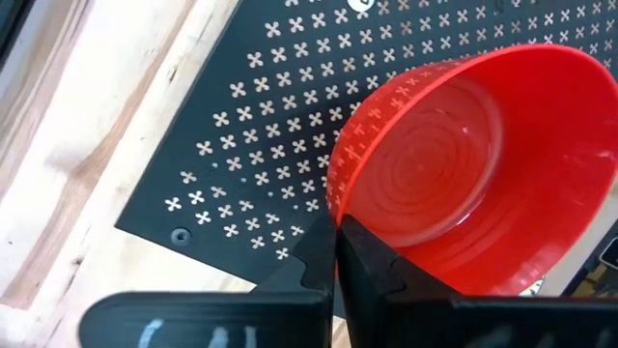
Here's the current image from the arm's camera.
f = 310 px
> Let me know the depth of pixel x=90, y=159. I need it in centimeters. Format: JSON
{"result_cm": 27.4}
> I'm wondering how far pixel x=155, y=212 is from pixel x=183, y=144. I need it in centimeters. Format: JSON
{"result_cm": 3.7}
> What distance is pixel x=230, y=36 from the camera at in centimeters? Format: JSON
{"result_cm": 14.1}
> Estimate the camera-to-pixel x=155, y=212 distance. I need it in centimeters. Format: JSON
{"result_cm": 15.4}
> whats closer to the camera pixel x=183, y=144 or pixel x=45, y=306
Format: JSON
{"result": "pixel x=183, y=144"}
